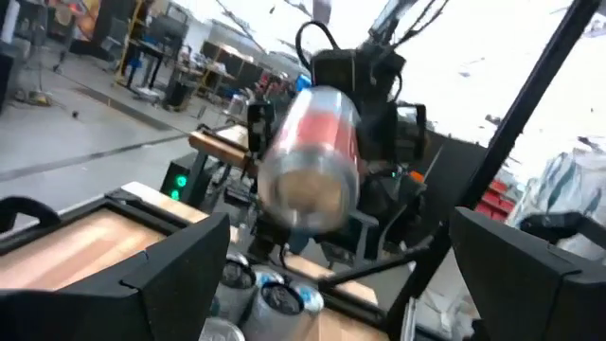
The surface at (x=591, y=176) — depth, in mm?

about 1912 mm

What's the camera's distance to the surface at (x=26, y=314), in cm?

about 4.0 cm

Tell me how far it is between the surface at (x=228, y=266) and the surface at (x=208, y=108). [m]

about 5.797 m

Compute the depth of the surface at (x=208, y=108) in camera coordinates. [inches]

about 225.8 in

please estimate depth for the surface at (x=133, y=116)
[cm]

about 471.3 cm

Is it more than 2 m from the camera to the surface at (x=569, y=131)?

yes

